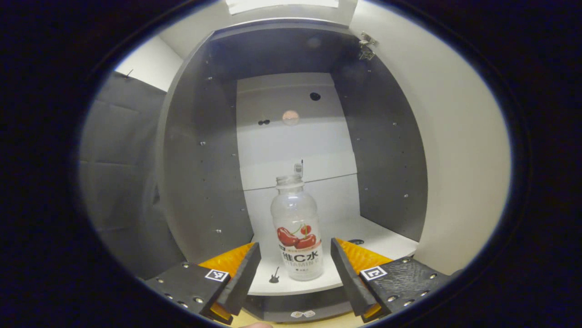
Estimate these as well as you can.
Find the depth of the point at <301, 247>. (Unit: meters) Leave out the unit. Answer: 0.16
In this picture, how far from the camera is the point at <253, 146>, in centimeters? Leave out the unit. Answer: 45
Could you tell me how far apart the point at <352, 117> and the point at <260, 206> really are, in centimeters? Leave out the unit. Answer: 44
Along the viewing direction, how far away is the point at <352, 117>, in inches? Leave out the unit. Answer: 17
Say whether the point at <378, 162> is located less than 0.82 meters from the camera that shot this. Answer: Yes.
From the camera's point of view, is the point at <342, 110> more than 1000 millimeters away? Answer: No.
